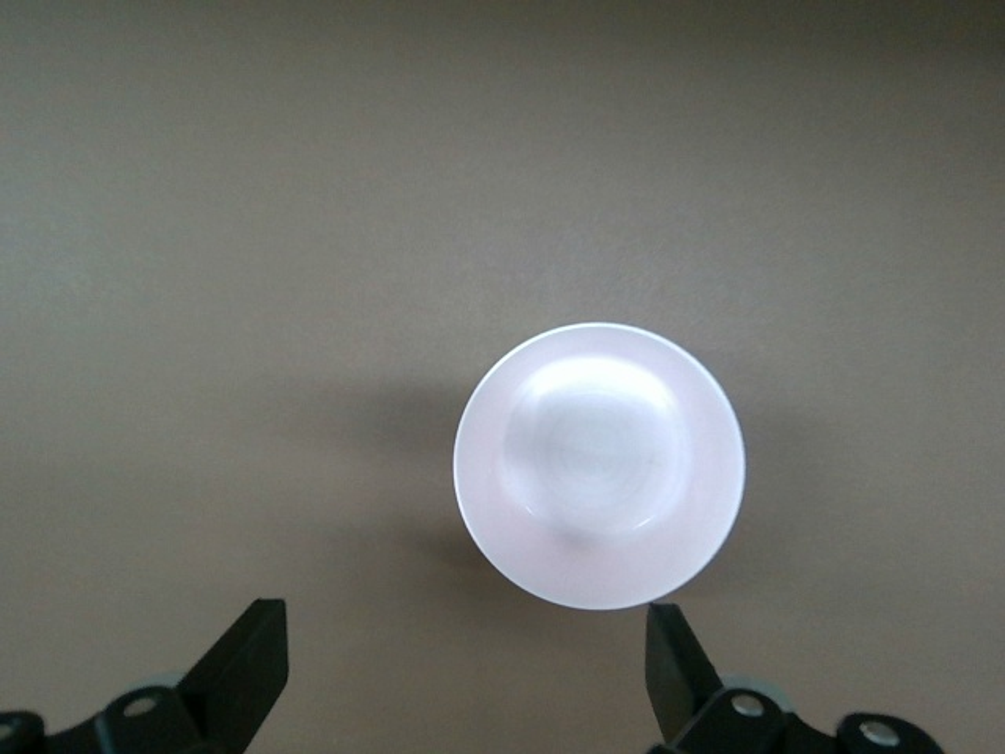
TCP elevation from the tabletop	14.4 cm
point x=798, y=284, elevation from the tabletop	0.0 cm
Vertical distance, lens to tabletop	30.3 cm
